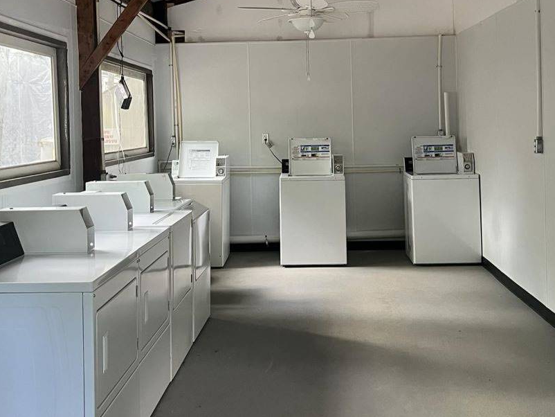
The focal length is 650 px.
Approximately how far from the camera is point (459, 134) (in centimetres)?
701

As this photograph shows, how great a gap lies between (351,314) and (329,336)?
0.55 m

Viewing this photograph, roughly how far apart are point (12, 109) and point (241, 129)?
3.65 m

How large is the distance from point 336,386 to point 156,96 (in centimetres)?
486

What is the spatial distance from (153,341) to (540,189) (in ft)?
9.47

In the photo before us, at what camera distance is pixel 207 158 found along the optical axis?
692 centimetres

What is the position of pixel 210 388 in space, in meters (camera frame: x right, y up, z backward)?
(-0.36, -0.96, -3.50)

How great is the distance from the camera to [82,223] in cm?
284

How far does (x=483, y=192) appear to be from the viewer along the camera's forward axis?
20.2 feet

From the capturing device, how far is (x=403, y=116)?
7248mm

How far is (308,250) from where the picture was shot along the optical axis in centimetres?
644

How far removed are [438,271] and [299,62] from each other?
2812mm

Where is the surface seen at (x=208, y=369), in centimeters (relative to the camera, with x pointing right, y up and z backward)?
(-40, -93, -379)

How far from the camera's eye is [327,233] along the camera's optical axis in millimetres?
6401

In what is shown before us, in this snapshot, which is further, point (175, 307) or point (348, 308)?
point (348, 308)

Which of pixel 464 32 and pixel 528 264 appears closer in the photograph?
pixel 528 264

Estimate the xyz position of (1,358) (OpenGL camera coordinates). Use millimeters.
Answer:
(-958, -520, -2288)

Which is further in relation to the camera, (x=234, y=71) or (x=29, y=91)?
(x=234, y=71)

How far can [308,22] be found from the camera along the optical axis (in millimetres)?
5640

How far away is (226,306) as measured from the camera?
5.14 meters

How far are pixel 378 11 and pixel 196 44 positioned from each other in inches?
82.4

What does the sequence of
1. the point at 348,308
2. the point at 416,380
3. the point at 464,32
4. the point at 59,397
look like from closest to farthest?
the point at 59,397 → the point at 416,380 → the point at 348,308 → the point at 464,32

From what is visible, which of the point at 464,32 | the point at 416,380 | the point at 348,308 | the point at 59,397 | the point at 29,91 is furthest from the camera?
the point at 464,32
